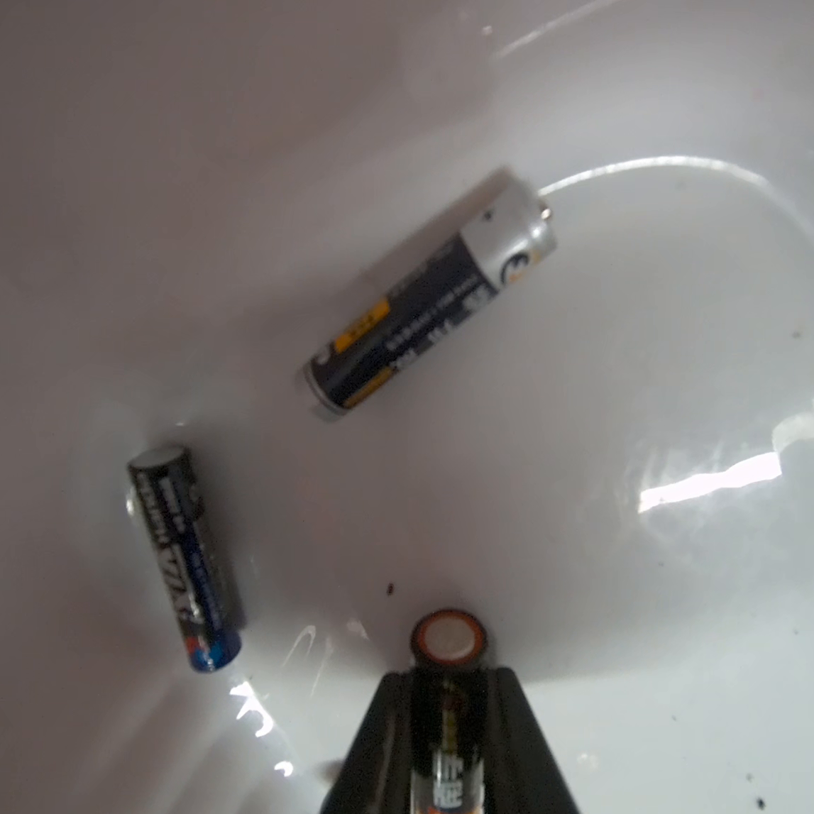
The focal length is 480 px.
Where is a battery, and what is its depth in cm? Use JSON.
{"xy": [162, 468], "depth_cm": 8.0}
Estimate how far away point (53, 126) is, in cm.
7.0
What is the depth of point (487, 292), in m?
0.06
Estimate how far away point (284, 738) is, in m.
0.11
